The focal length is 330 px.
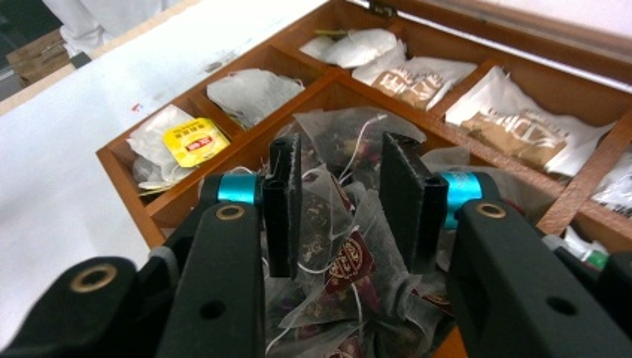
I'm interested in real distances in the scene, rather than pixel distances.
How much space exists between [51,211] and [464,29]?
300 millimetres

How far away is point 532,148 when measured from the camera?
0.444ft

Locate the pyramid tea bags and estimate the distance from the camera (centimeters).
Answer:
[339,246], 12.2 centimeters

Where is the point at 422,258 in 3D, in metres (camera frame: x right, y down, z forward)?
(0.029, 0.022, 0.087)

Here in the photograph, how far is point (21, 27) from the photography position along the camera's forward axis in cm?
135.0

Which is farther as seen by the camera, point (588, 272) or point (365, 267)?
point (365, 267)

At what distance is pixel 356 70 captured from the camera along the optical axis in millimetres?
183

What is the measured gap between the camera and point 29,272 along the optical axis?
0.680ft

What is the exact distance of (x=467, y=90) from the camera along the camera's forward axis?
0.156m

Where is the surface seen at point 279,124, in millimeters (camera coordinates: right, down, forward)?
(-19, -28, 171)

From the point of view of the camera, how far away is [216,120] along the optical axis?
7.16 inches

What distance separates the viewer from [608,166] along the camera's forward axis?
0.121 m

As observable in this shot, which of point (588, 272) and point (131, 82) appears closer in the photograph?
point (588, 272)

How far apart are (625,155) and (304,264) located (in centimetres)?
13.2

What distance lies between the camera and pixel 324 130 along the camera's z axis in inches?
6.55

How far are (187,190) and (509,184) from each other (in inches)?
5.48

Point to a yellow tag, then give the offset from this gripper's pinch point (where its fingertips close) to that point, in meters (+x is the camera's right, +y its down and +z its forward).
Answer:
[196, 139], offset (-0.073, -0.027, 0.061)

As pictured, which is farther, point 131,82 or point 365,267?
point 131,82

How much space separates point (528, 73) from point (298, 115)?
0.381 ft
